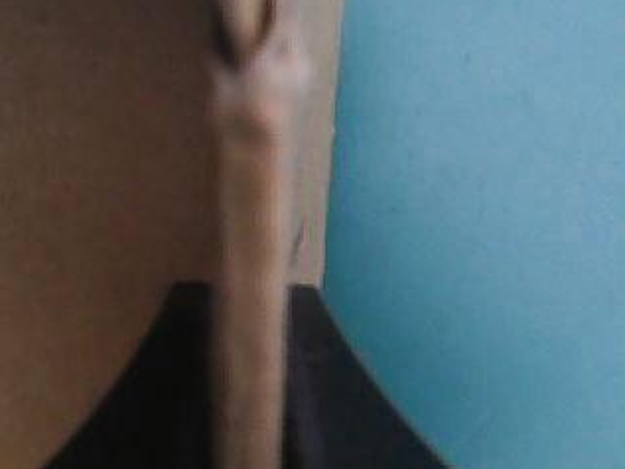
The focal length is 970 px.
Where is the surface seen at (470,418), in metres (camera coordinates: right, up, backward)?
(0.034, -0.040, -0.227)

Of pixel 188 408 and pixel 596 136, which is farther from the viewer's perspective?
pixel 596 136

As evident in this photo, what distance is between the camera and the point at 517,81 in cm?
22.4

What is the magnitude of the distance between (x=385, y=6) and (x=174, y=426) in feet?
0.512

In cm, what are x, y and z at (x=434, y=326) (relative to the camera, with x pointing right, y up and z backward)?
(2.7, -2.0, -22.7)

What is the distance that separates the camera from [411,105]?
8.87 inches

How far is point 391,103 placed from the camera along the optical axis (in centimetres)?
22.5

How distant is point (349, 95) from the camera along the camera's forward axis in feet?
0.741

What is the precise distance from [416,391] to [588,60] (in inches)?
3.29

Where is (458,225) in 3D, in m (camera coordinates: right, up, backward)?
(0.033, 0.002, -0.226)

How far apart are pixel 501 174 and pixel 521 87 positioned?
20 mm

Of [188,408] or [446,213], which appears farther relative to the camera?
[446,213]

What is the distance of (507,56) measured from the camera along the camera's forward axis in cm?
22.4

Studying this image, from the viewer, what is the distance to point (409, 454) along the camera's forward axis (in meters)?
0.087

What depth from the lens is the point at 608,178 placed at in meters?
0.224

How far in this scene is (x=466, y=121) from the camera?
0.738 feet

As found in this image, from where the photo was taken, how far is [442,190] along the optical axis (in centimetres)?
22.6

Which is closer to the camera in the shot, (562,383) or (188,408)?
(188,408)
